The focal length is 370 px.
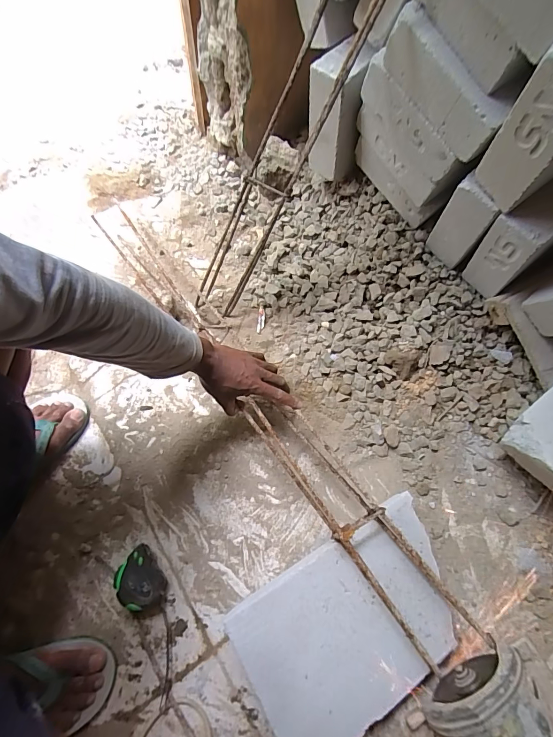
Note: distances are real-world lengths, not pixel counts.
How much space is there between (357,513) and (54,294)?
0.55 meters

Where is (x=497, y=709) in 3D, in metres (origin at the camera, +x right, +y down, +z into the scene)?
(0.214, 0.330, 0.358)

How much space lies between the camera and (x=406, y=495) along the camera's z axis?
1.943ft

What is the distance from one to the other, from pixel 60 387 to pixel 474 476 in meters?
0.80

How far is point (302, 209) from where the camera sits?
85.2 centimetres

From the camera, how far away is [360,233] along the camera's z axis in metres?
0.79

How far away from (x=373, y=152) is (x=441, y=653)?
2.682 feet

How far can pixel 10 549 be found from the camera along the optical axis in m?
0.60

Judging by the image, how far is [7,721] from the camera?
27.8cm

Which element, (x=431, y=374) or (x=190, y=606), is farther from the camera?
(x=431, y=374)

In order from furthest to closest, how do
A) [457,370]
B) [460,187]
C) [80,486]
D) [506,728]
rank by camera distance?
[457,370], [80,486], [460,187], [506,728]

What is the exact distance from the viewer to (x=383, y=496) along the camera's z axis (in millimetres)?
659

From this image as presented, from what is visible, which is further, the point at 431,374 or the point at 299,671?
the point at 431,374

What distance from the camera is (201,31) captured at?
796mm

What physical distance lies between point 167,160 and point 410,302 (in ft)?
2.56

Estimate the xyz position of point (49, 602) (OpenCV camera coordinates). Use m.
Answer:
(-0.349, 0.359, 0.569)

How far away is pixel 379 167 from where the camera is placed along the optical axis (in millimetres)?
711

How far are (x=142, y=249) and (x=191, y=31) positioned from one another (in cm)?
50.0

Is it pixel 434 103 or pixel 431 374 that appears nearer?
pixel 434 103

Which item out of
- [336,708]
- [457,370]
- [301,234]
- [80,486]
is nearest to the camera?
[336,708]

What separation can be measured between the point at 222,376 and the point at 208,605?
35.9cm

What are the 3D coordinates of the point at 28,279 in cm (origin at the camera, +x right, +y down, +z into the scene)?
(-20.0, -7.2, 29.9)

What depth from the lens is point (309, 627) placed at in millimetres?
510
